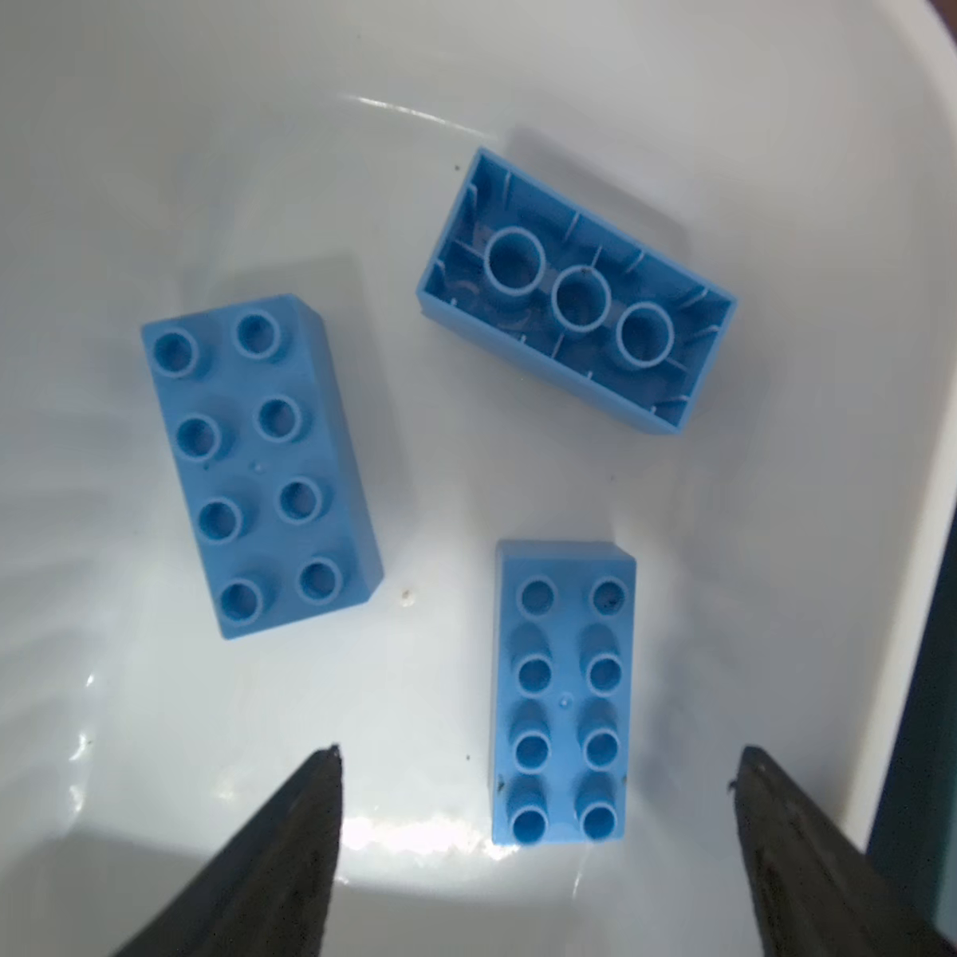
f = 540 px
**Question:** If the camera swivels sideways, in which direction, left or right, is the white tub at (54, 171) lost before it is ever centred?
**Answer:** right

**Question:** Turned upside down, would this picture show the blue brick at (246, 383) on the gripper's right?
**Answer:** yes

